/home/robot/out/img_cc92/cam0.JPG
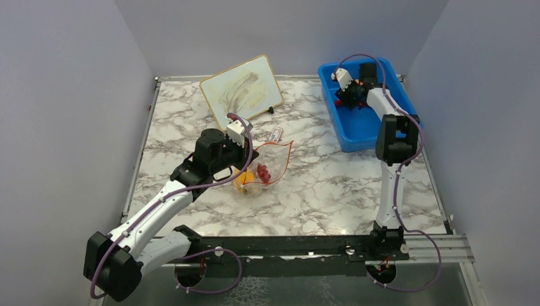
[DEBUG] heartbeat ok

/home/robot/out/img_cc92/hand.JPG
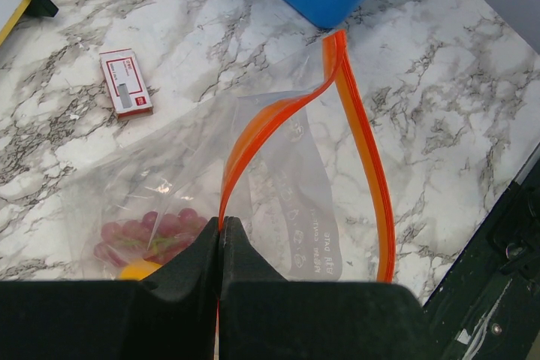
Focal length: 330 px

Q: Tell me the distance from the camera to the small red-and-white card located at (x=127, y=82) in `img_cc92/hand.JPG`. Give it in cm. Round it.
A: ~34 cm.
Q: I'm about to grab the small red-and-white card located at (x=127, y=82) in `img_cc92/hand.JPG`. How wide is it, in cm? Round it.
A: ~4 cm.
